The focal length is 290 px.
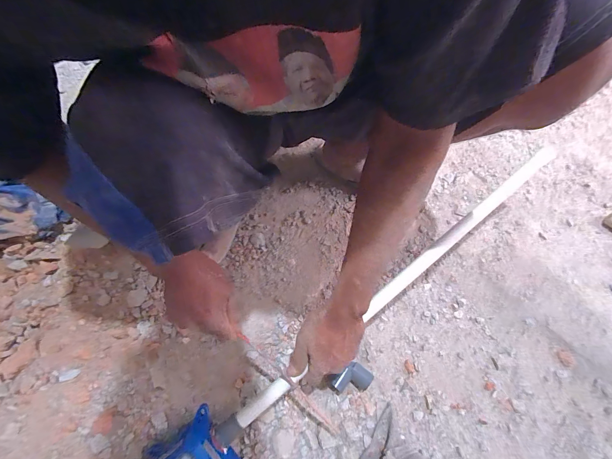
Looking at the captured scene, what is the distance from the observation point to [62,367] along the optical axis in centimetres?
47.6

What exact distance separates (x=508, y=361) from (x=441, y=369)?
0.12m

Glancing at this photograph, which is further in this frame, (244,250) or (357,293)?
(244,250)

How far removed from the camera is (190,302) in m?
0.36

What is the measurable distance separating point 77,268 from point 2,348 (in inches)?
6.12

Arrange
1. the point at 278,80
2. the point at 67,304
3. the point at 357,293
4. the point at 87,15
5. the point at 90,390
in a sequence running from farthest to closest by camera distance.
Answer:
1. the point at 67,304
2. the point at 90,390
3. the point at 357,293
4. the point at 278,80
5. the point at 87,15

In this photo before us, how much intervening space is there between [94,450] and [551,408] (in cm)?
73.2

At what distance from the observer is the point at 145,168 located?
17.2 centimetres

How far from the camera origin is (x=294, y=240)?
600 millimetres

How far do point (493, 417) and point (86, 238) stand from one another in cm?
80.8

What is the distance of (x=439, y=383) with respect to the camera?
0.51 m

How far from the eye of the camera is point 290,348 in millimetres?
523

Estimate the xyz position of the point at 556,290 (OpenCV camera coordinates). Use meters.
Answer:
(0.477, 0.115, 0.558)

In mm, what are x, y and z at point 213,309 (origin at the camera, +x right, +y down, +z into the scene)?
(-112, 97, 356)

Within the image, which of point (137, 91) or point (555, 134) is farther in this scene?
point (555, 134)

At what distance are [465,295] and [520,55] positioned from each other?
0.48 m

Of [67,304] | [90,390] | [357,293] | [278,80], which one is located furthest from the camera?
[67,304]

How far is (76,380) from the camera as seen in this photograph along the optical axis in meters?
0.47

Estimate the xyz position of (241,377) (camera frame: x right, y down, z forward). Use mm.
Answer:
(-108, 247, 489)

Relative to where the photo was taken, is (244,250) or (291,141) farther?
(244,250)

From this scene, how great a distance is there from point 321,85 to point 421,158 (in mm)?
119

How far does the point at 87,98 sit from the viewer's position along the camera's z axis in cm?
16.9

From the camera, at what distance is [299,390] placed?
19.93 inches
